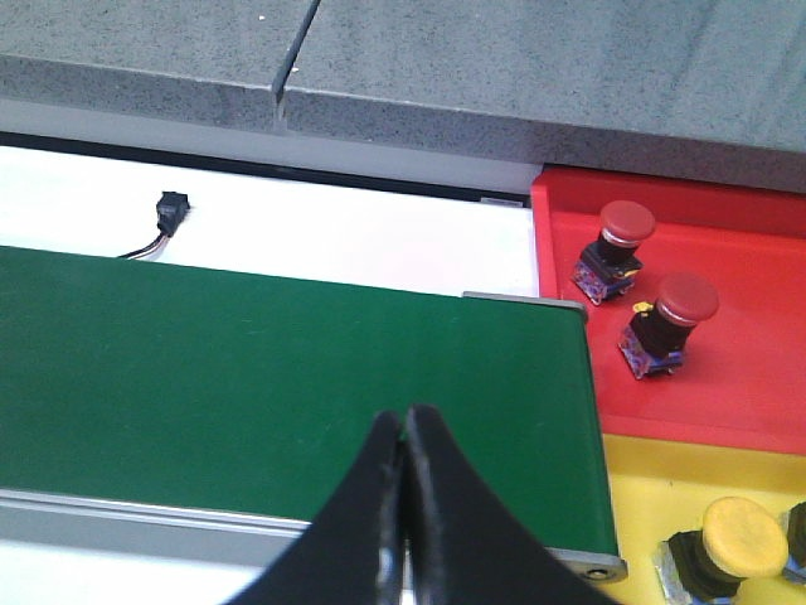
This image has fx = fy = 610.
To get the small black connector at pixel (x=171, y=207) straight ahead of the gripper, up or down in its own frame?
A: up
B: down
B

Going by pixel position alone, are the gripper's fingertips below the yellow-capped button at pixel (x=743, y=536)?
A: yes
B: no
B

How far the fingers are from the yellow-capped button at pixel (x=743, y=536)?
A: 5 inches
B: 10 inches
B

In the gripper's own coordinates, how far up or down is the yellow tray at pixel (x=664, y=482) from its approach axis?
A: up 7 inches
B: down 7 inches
B

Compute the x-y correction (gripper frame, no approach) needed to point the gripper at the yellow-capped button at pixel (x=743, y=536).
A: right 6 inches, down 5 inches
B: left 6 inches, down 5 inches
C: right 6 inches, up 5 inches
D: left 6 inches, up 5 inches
A

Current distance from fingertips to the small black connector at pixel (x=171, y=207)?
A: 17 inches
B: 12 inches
A

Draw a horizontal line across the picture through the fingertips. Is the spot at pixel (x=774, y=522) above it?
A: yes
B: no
B

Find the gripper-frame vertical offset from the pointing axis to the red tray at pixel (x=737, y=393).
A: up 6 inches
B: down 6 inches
B

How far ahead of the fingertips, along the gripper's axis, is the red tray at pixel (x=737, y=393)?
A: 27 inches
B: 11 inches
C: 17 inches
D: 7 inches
B

